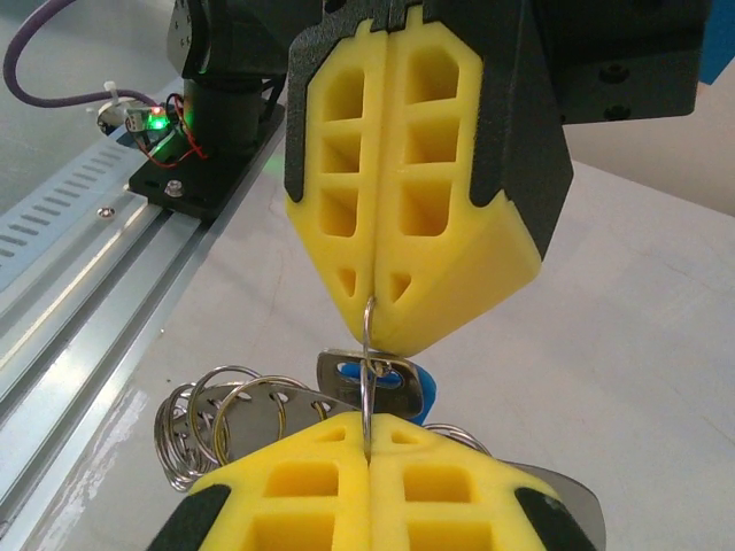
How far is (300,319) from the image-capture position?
29.8cm

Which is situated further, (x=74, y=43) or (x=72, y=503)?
(x=74, y=43)

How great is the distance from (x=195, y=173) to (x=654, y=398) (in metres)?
0.395

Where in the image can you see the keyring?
(365,372)

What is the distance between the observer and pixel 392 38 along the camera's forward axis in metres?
0.087

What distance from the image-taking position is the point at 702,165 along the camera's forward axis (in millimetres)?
663

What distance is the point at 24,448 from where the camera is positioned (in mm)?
204

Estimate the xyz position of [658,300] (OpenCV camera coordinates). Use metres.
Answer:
(0.286, 0.024, 0.435)

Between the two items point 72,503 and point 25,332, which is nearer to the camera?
point 72,503

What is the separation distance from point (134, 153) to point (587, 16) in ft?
1.196

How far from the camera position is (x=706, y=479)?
30.0cm

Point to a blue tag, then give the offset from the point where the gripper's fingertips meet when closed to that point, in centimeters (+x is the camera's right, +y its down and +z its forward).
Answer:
[430,393], offset (1.4, -0.6, 1.3)

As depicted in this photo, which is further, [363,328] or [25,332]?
[25,332]

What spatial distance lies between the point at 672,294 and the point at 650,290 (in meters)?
0.027

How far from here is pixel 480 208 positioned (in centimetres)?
7.6

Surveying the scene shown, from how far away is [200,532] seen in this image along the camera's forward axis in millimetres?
55

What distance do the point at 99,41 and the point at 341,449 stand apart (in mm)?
582

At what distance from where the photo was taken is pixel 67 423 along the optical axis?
0.710 feet

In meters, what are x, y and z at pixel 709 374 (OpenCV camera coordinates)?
(0.290, 0.084, 0.377)
